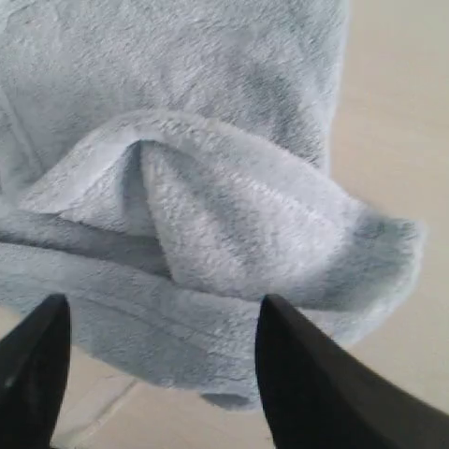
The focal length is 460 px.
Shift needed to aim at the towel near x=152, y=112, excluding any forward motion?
left: 0.2 inches, up: 1.5 inches
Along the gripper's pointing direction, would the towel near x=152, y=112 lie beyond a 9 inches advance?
no
